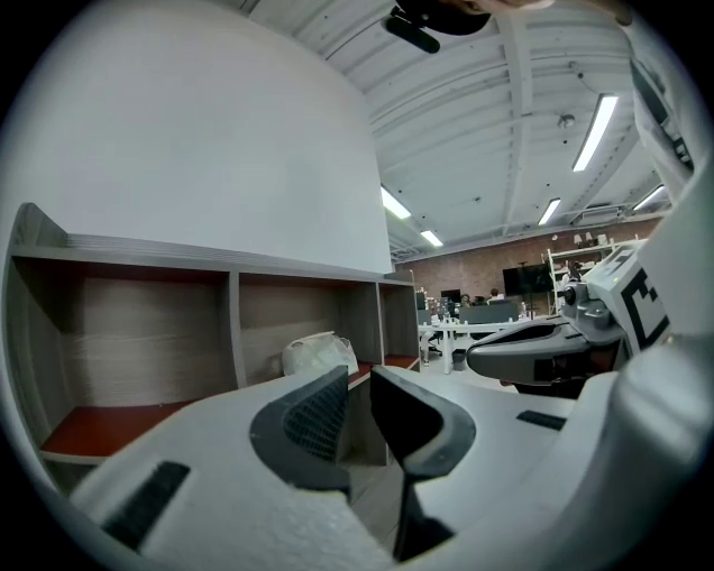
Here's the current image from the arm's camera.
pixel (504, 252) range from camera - 364 cm
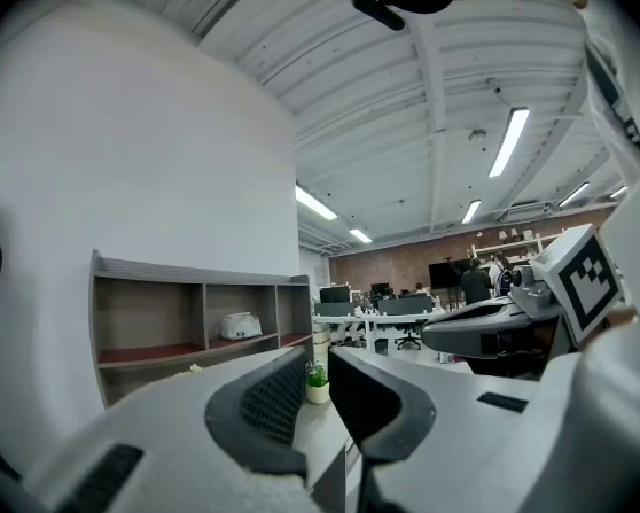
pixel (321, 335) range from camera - 336 cm
